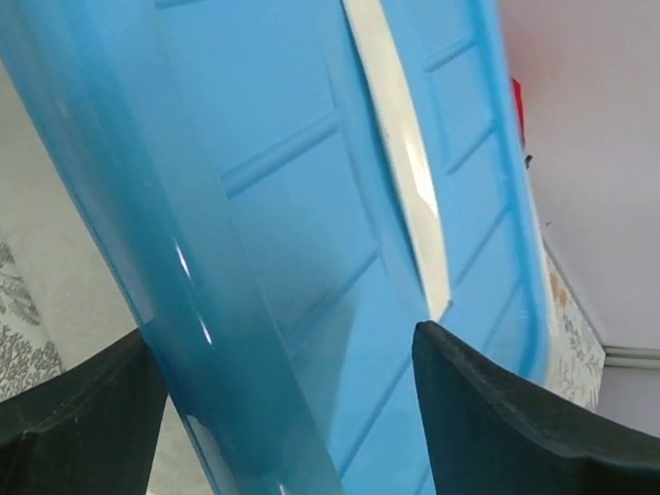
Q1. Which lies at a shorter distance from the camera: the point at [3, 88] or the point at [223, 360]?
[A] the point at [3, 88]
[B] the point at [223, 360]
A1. B

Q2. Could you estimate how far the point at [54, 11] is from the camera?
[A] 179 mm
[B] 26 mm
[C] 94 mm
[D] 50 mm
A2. C

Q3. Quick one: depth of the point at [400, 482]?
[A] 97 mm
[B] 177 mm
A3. B

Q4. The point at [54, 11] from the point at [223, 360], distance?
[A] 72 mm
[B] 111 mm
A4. A

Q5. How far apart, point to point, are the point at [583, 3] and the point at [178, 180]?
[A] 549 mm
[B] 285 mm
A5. A

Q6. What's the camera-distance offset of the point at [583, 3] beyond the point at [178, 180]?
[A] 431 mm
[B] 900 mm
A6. A

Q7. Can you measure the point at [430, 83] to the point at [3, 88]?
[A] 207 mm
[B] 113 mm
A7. A

